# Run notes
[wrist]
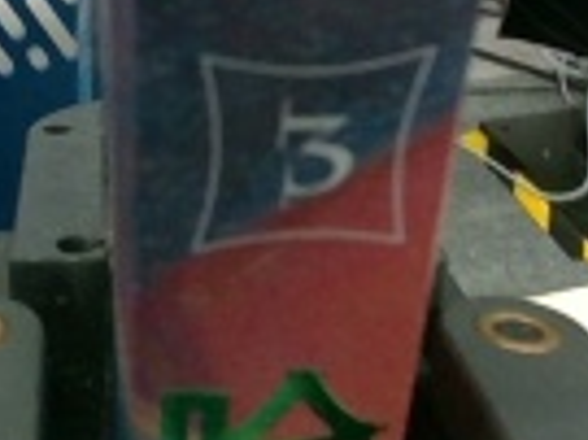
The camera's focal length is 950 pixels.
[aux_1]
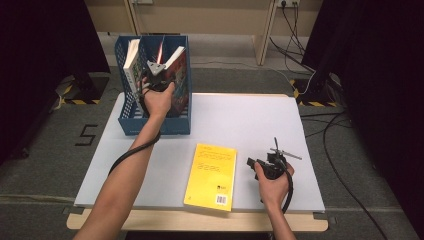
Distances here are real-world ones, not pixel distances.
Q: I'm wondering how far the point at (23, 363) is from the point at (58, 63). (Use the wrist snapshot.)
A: I'd say 21.9cm.
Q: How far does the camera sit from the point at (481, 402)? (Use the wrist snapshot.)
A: 7.0cm, roughly.
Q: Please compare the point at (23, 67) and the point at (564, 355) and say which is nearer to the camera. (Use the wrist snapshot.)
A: The point at (564, 355) is closer to the camera.
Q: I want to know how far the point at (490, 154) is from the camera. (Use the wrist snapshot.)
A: It's about 163.0cm away.
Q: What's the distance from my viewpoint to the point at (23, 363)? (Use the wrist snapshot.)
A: About 6.9cm.
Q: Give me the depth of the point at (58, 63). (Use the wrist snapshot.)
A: About 27.4cm from the camera.
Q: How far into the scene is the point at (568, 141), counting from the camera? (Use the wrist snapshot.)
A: Estimated at 164.1cm.
